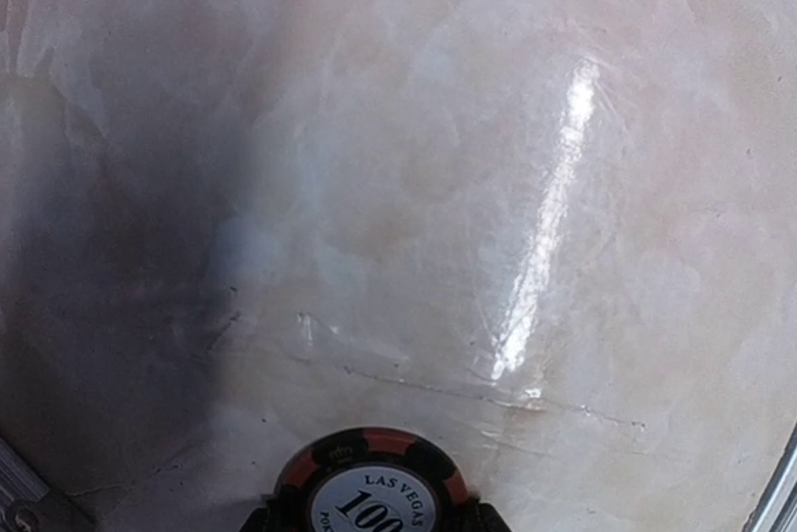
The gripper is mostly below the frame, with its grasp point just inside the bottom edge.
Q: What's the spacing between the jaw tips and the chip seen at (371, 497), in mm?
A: 9 mm
